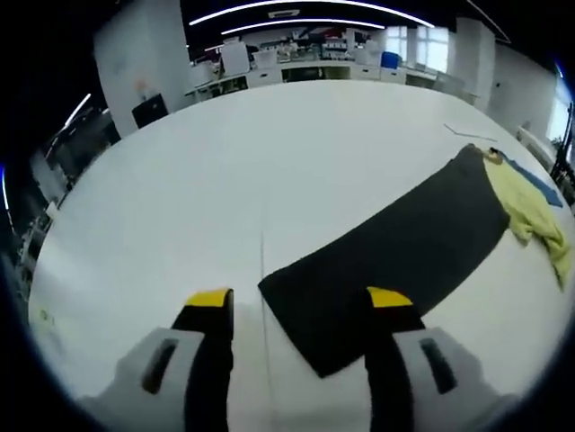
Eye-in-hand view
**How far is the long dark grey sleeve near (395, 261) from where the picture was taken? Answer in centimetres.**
13.9 centimetres

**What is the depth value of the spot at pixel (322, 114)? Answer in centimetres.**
37.7 centimetres

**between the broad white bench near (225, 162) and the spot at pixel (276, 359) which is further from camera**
the broad white bench near (225, 162)

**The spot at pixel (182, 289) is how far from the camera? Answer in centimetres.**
14.1 centimetres

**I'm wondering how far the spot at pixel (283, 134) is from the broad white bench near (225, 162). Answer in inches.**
4.6 inches

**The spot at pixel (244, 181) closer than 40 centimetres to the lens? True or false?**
true

